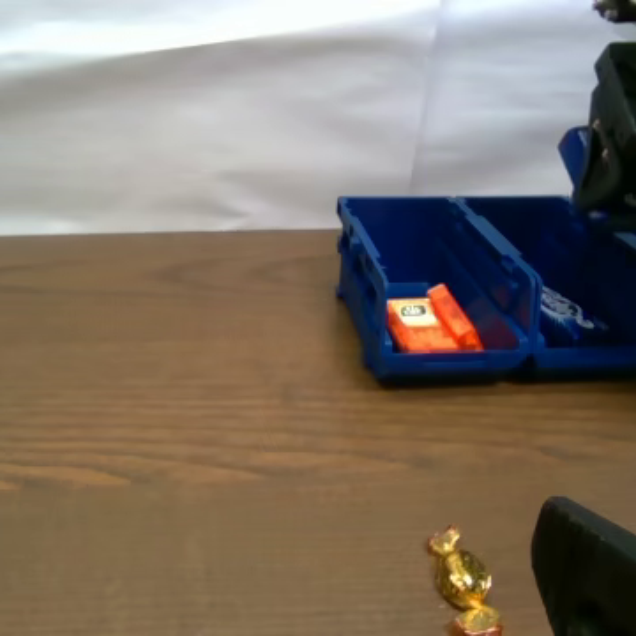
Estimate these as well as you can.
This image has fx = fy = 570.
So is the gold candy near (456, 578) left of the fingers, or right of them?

right

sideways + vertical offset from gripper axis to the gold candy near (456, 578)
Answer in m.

right 0.089, then down 0.146

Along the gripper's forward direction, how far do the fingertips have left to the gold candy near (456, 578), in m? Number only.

0.114

